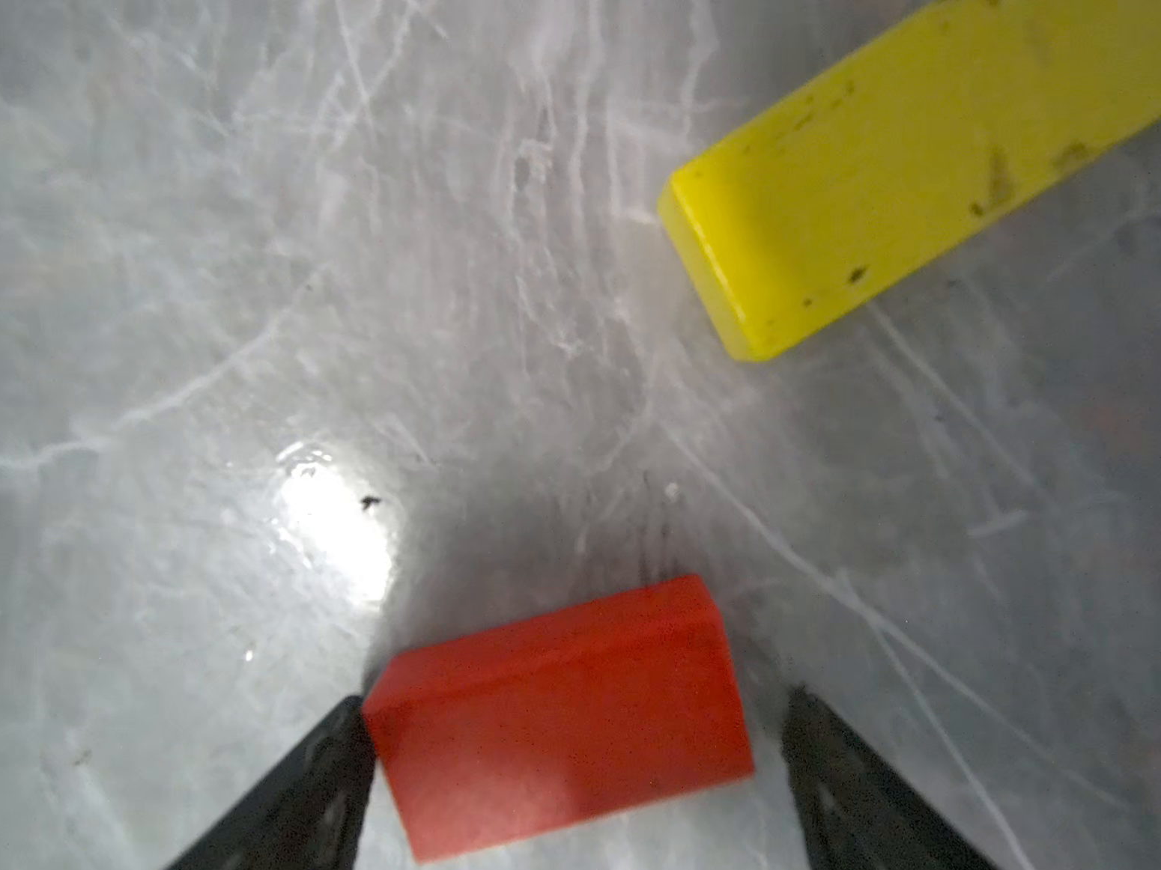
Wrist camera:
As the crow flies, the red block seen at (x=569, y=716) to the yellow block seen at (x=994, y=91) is 0.104 metres.
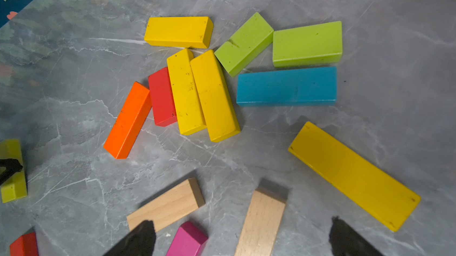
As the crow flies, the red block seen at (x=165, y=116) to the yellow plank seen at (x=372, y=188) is 0.204 metres.
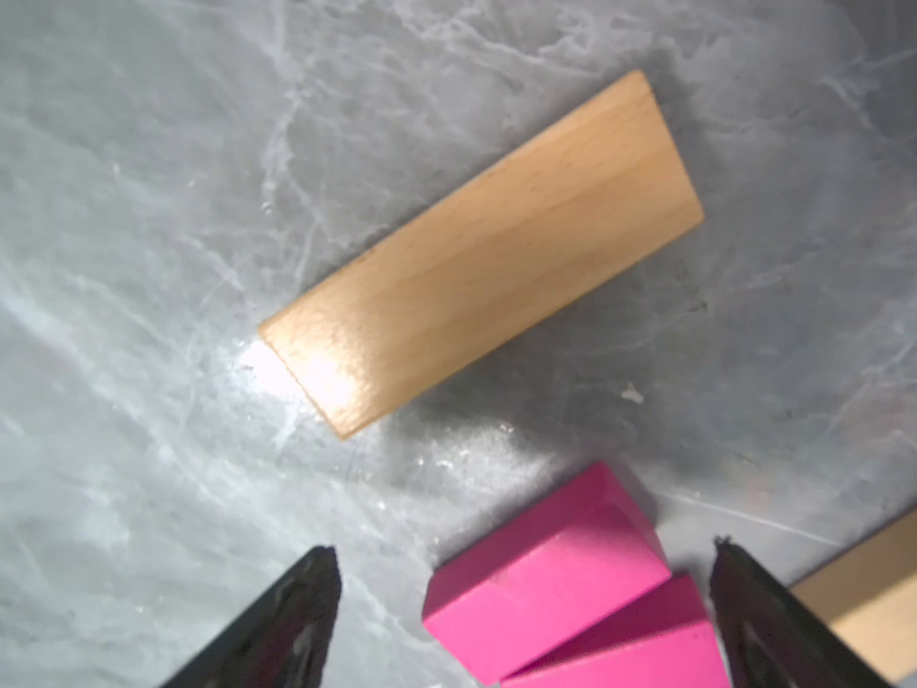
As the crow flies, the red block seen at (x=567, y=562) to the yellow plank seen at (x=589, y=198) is 0.082 metres.
